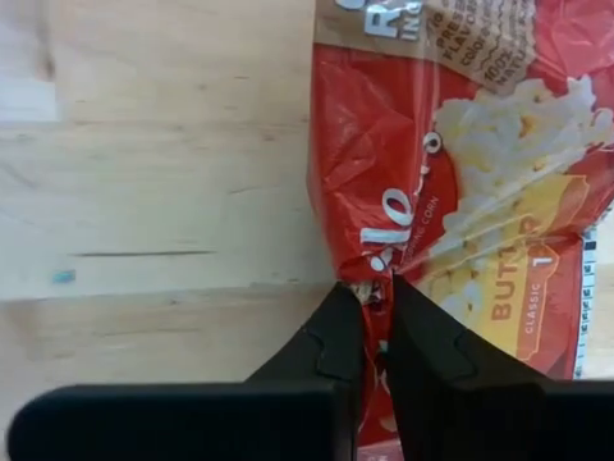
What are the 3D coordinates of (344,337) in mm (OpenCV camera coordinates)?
(7, 18, 71)

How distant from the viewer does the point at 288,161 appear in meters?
0.110

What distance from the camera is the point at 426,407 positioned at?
65 millimetres

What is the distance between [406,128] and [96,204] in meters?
0.079

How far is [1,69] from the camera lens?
10.0 cm

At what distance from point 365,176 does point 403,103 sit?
0.017 m

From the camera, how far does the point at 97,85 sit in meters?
0.102

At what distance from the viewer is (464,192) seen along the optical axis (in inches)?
3.83

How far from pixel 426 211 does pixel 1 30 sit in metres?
0.105

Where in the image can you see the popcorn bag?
(495, 165)

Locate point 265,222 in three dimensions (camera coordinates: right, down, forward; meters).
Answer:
(-0.011, -0.002, 0.114)

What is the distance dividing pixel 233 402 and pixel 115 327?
0.098 m

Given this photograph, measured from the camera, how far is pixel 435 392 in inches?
2.38

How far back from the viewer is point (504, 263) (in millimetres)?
111

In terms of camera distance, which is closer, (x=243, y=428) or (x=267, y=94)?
(x=243, y=428)

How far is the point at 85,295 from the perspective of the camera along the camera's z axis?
11.6 cm

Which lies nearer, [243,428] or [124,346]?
[243,428]
